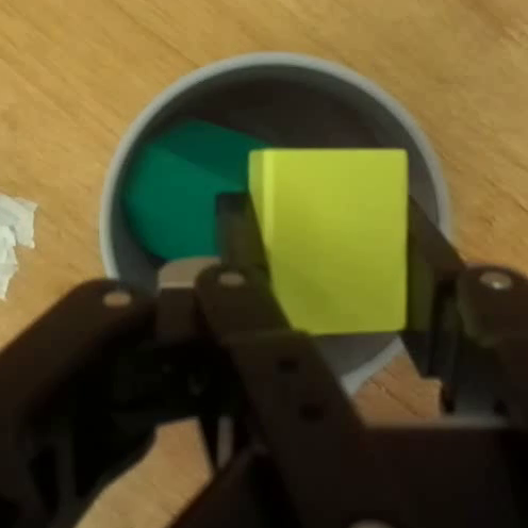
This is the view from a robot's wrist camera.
Prompt: How wide does the yellow cube measure? Use millimetres. Number only.
Response: 28

Prompt: From this vantage point, how far off is the yellow cube? Use millimetres. Number only.
Response: 151

